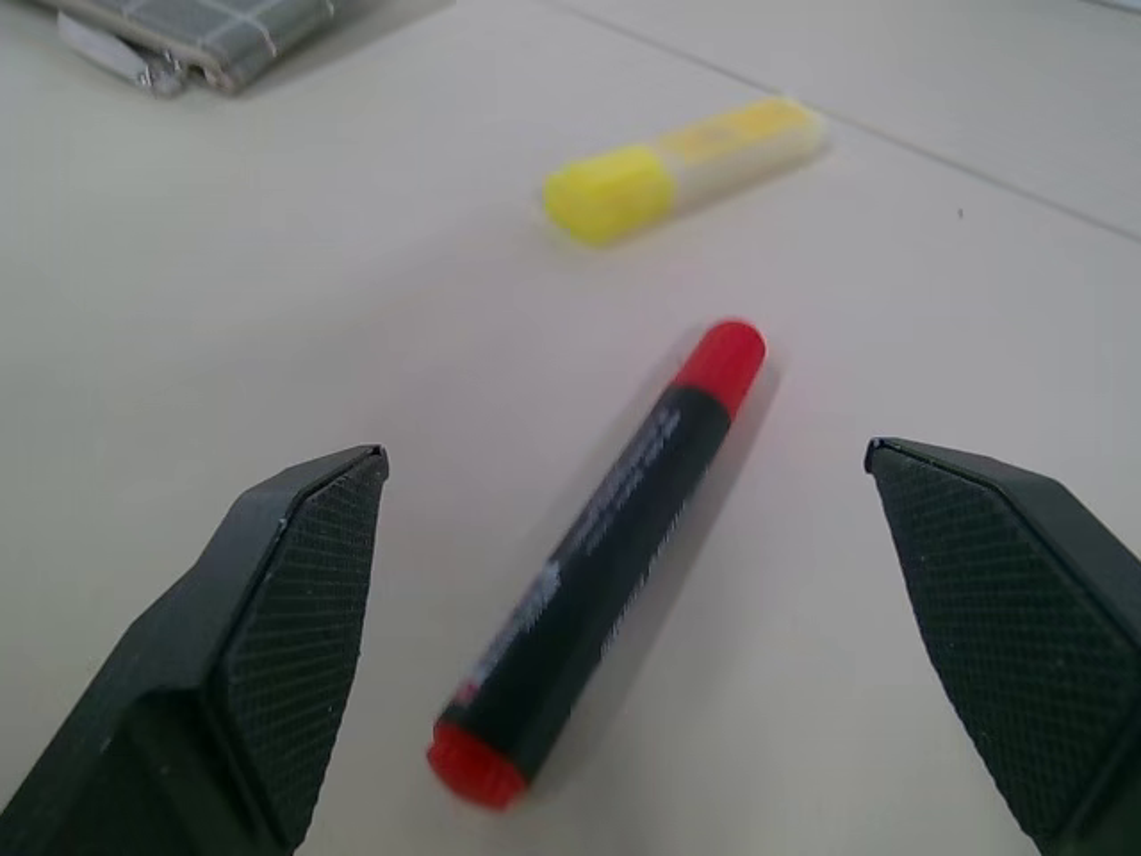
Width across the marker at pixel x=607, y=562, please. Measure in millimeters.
17

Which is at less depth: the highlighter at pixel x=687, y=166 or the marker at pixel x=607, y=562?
marker

